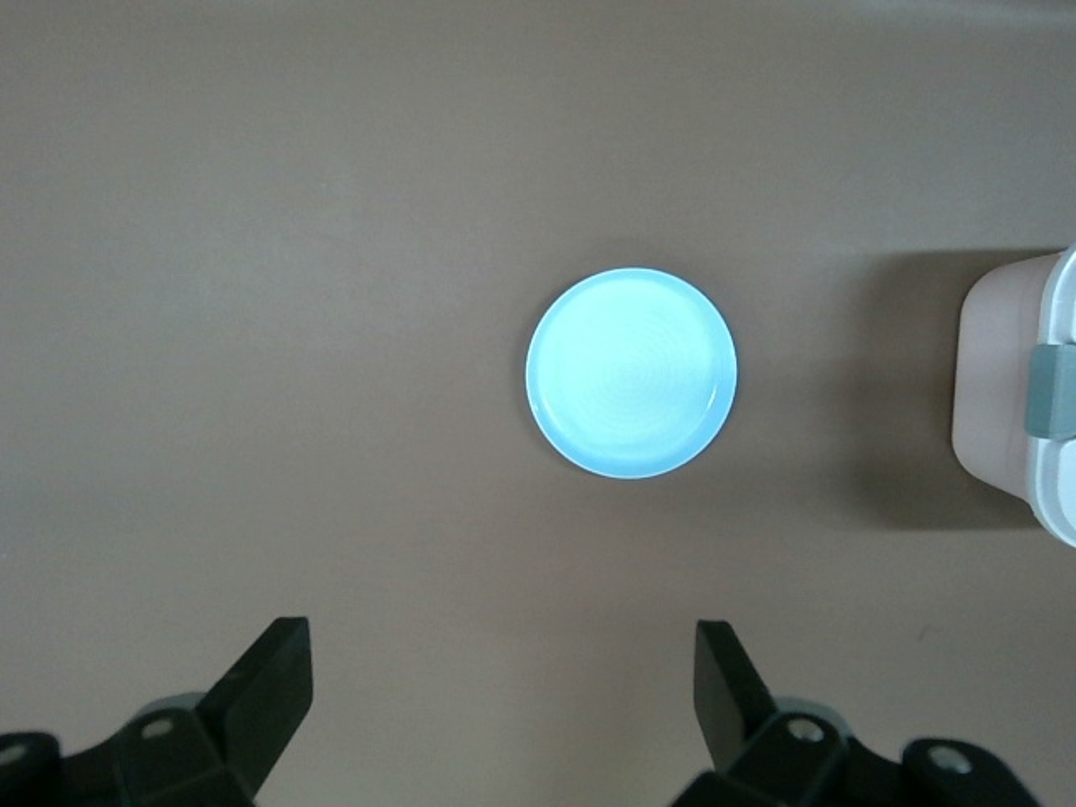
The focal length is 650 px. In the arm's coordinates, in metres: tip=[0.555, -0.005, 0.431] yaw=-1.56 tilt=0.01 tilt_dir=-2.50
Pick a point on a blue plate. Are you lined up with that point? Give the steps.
Blue plate: pixel (632, 352)
Going straight down, the gripper lands at: (529, 431)
Error right in the picture ≈ 0.095 m
Error up in the picture ≈ 0.071 m
Picture right, in the arm's axes = (cos(yaw), sin(yaw)) = (cos(-1.56), sin(-1.56)) = (0.011, -1.000)
Picture up, in the arm's axes = (-sin(yaw), cos(yaw)) = (1.000, 0.011)
Move = error right × picture right + error up × picture up = 0.095 × (0.011, -1.000) + 0.071 × (1.000, 0.011) = (0.072, -0.094) m
Goal = tip + move = (0.555, -0.005) + (0.072, -0.094) = (0.627, -0.099) m
Length of the move = √(0.072² + (-0.094)²) = 0.118 m
Lined up (within 0.02 m)? 0.118 ≥ 0.02, so no
